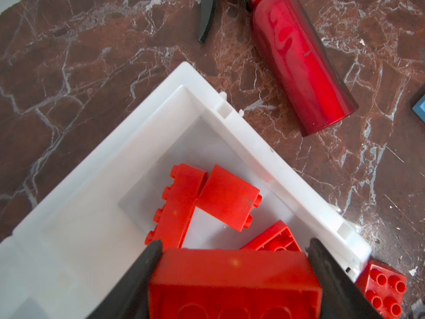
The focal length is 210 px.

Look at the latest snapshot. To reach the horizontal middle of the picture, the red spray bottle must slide left.
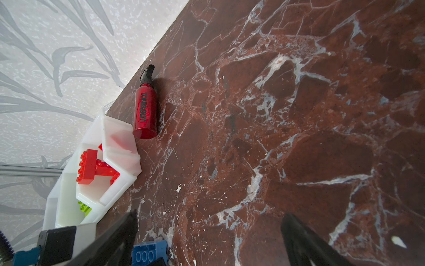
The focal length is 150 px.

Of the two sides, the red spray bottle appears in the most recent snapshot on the left.
